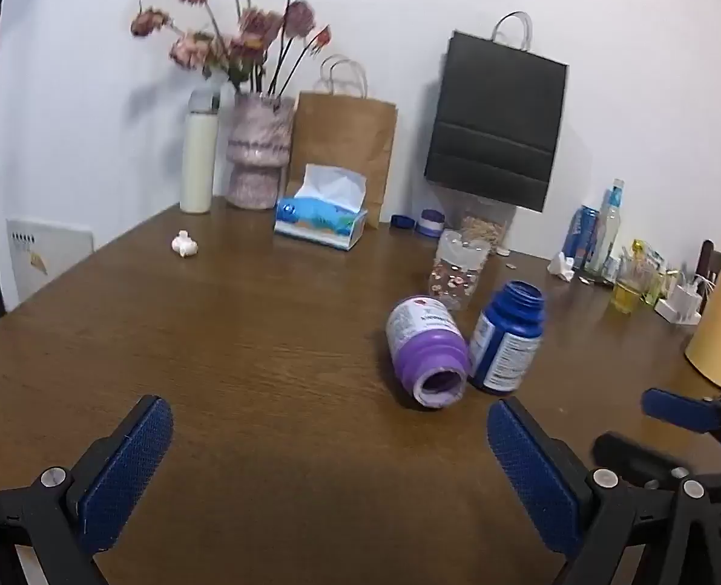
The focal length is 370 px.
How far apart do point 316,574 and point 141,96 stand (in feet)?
3.092

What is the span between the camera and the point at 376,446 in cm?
24.5

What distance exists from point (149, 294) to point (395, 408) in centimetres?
27.6

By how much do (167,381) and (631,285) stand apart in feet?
2.642

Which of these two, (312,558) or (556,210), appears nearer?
(312,558)

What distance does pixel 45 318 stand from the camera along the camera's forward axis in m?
0.264

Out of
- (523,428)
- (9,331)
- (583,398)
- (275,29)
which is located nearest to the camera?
(523,428)

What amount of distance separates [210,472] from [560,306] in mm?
590

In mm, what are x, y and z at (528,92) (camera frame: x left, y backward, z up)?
(-330, -591, 378)

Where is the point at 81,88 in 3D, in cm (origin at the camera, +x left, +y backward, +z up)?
(69.8, -64.6, 52.8)

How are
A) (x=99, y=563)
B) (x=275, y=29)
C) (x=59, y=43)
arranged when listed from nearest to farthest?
(x=99, y=563)
(x=275, y=29)
(x=59, y=43)

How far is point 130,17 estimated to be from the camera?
58.2 centimetres

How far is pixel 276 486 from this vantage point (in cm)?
19.7

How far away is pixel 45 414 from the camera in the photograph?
17.9 cm

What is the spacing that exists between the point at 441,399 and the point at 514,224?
0.675m

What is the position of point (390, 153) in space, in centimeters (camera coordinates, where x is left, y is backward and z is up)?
(-6.6, -73.0, 28.5)

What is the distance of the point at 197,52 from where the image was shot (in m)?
0.487

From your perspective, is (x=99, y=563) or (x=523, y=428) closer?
(x=523, y=428)

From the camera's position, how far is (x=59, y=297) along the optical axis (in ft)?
0.982

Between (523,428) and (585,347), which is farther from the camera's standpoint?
(585,347)

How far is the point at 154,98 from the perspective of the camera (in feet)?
2.245

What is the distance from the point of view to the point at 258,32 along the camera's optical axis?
18.98 inches

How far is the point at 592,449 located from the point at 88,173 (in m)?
1.125
